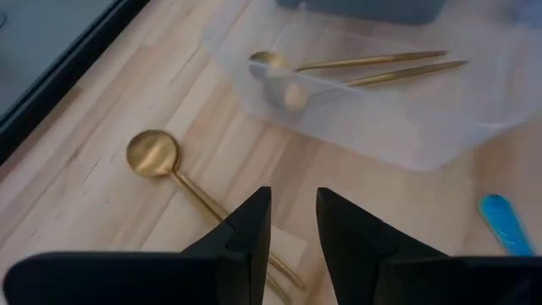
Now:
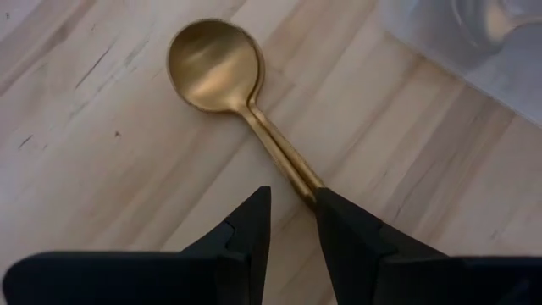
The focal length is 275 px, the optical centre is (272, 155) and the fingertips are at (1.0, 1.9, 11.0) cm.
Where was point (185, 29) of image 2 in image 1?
[137, 139]
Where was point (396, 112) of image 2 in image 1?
[257, 156]
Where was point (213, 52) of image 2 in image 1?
[147, 145]
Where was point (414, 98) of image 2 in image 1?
[266, 146]
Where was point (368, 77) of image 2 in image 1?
[240, 141]
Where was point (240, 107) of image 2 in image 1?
[169, 173]
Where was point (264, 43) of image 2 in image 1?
[182, 136]
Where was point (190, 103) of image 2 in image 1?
[141, 176]
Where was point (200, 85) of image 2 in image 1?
[142, 163]
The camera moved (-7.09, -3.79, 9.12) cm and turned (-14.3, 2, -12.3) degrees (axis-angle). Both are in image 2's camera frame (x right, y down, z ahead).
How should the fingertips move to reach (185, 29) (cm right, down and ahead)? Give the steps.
Same point in image 1: (137, 139)
Lens distortion: small
With the camera's turn undone = (137, 139) rotated by (14.3, -2, 12.3) degrees = (131, 34)
Disparity in x = 131 - 185 = -54 px
Pixels from centre = 131 - 272 = -141 px
Depth = (focal length × move right - pixels from centre × move ahead) / disparity = (275 × (-7.09) - (-141) × 9.12) / (-54) = (-1949.75 - (-1285.92)) / (-54) = -663.83 / (-54) = 12.3 cm
Right of the camera = (x - centre x) × depth / focal length = (185 - 272) × 12.3 / 275 = -3.9 cm
Down from the camera = (y - centre y) × depth / focal length = (29 - 155) × 12.3 / 275 = -5.6 cm
From the fingertips = (right, down, depth) - fingertips = (-3.9, -5.6, 12.3) - (1.0, 1.9, 11.0) = (-4.9, -7.5, 1.3) cm
Would closing now pinch that exact spot? no
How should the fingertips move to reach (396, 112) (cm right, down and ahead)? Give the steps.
Same point in image 1: (257, 156)
Lens distortion: small
With the camera's turn undone = (257, 156) rotated by (14.3, -2, 12.3) degrees = (254, 82)
Disparity in x = 254 - 396 = -142 px
Pixels from centre = 254 - 272 = -18 px
Depth = (focal length × move right - pixels from centre × move ahead) / disparity = (275 × (-7.09) - (-18) × 9.12) / (-142) = (-1949.75 - (-164.16)) / (-142) = -1785.59 / (-142) = 12.6 cm
Right of the camera = (x - centre x) × depth / focal length = (396 - 272) × 12.6 / 275 = 5.7 cm
Down from the camera = (y - centre y) × depth / focal length = (112 - 155) × 12.6 / 275 = -2.0 cm
From the fingertips = (right, down, depth) - fingertips = (5.7, -2.0, 12.6) - (1.0, 1.9, 11.0) = (4.7, -3.9, 1.6) cm
Would closing now pinch that exact spot? no
